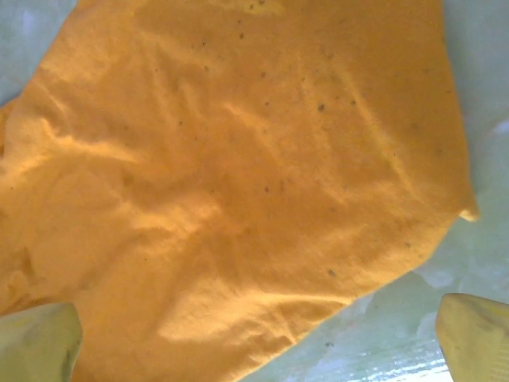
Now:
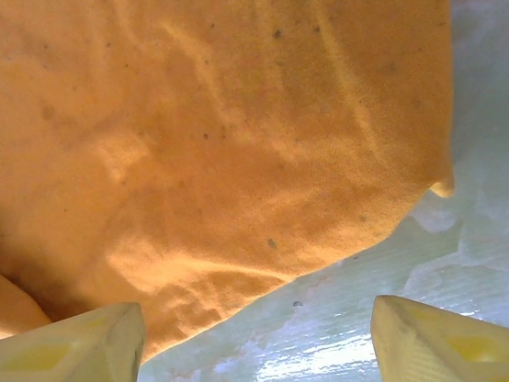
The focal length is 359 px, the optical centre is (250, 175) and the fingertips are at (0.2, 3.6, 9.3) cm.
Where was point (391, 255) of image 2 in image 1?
[404, 306]
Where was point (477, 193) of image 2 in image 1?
[469, 256]
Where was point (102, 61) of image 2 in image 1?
[175, 135]
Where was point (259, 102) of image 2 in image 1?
[311, 160]
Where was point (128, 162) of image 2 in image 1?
[201, 216]
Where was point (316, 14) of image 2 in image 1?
[351, 91]
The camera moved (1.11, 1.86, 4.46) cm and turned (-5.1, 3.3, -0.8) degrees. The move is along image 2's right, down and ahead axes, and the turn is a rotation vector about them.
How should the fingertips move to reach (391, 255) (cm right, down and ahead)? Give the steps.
Match in image 1: (404, 306)
Lens distortion: small, but the shift is too small to rely on once the turn is undone
Depth by eye ~ 14.5 cm
Right of the camera = (x - centre x) * depth / focal length = (391 - 250) * 14.5 / 359 = 5.7 cm
Down from the camera = (y - centre y) * depth / focal length = (255 - 175) * 14.5 / 359 = 3.2 cm
From the fingertips = (right, down, depth) - fingertips = (5.7, 3.2, 14.5) - (0.2, 3.6, 9.3) = (5.5, -0.4, 5.2) cm
Between the fingers? no
